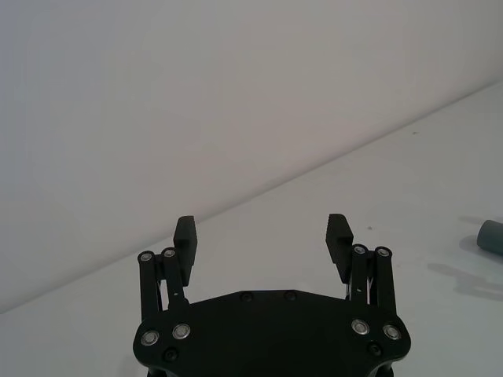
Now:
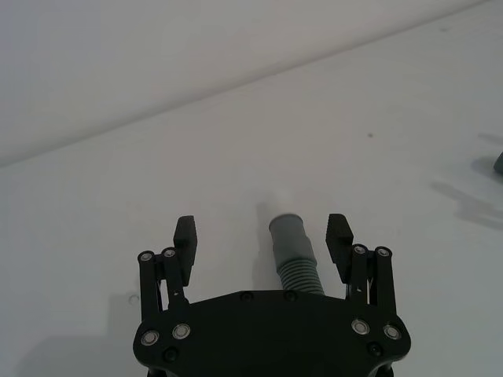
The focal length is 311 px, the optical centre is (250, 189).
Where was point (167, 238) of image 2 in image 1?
hidden
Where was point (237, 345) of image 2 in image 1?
on the gripper
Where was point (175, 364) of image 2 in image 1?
on the gripper
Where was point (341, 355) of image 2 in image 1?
on the gripper
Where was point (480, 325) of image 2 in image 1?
out of view
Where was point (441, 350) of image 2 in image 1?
out of view
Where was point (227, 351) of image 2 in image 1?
on the gripper
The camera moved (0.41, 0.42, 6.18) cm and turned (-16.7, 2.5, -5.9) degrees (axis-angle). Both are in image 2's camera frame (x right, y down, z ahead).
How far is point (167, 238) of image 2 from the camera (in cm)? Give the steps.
Same point in image 1: hidden, so can't triangulate
Depth by eye ~ 23.1 cm
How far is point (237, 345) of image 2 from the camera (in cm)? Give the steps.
Same point in image 1: it moves with the camera, so can't triangulate
Depth by eye ~ 9.5 cm
